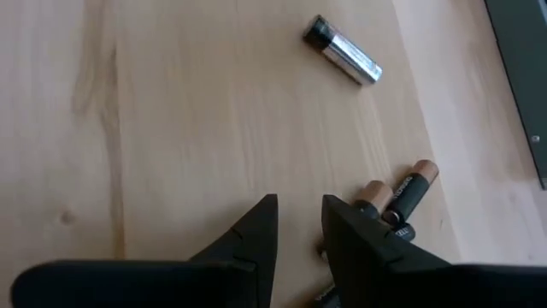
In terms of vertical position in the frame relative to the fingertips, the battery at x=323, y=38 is further up.
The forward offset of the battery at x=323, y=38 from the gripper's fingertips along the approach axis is 6.4 cm.
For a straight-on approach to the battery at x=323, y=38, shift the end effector 1.5 cm right and 6.3 cm up.
